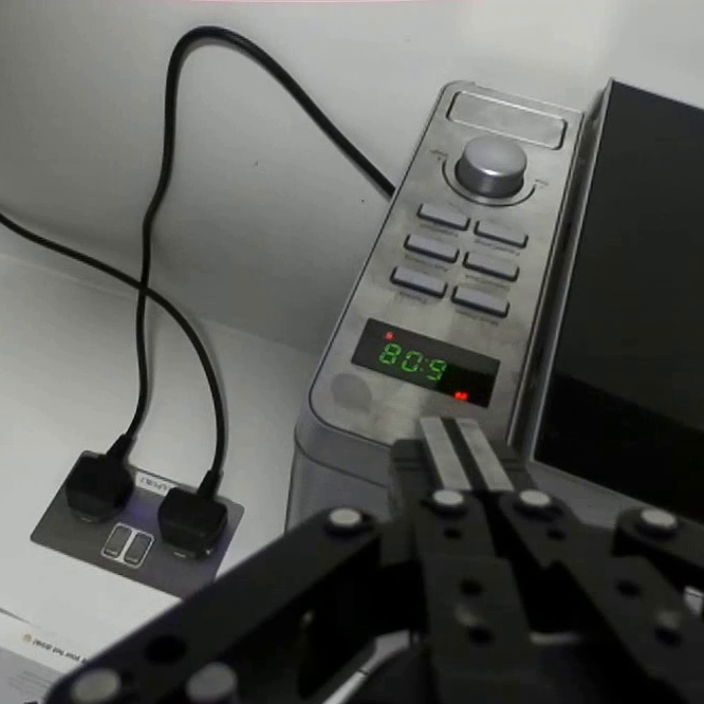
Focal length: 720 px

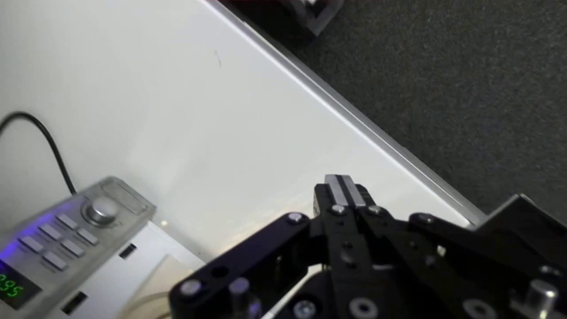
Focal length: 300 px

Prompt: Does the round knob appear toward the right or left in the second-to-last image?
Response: Right

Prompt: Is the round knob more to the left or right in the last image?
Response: Left

